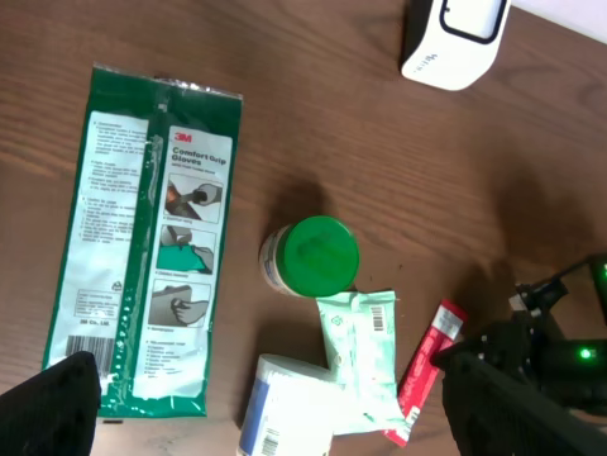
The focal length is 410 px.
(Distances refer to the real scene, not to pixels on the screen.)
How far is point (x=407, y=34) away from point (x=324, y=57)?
0.109 meters.

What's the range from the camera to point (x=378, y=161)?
0.459 meters.

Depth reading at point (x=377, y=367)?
0.403 meters.

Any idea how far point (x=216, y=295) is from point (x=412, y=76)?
0.330 meters.

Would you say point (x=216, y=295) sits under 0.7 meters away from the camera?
Yes.

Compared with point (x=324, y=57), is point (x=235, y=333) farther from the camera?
No.

